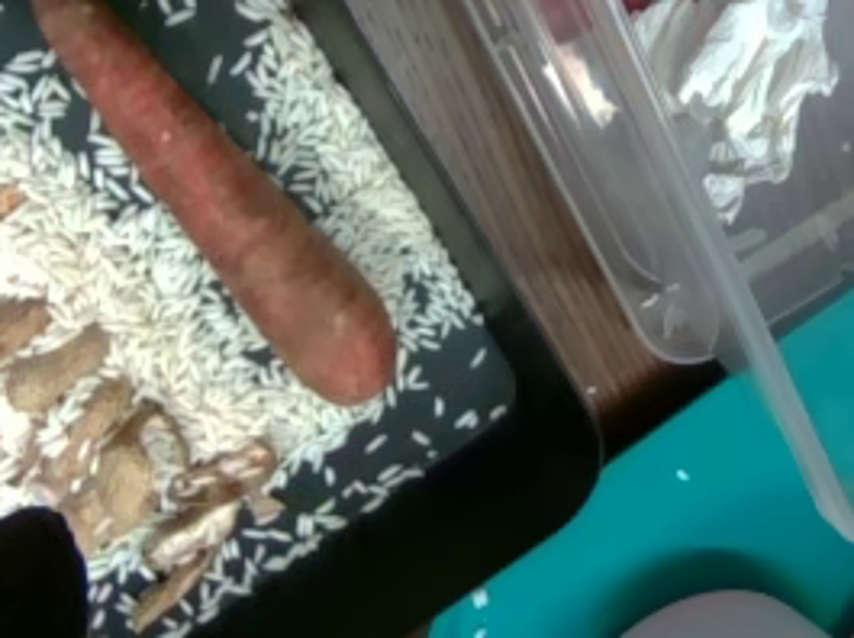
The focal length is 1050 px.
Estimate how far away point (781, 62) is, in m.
0.26
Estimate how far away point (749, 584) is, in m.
0.38
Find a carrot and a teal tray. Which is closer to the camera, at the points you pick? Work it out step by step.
Carrot: at (294, 278), depth ≈ 24.4 cm
Teal tray: at (700, 520), depth ≈ 35.5 cm
Compare the depths: 24.4 < 35.5
Answer: carrot
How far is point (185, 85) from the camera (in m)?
0.24
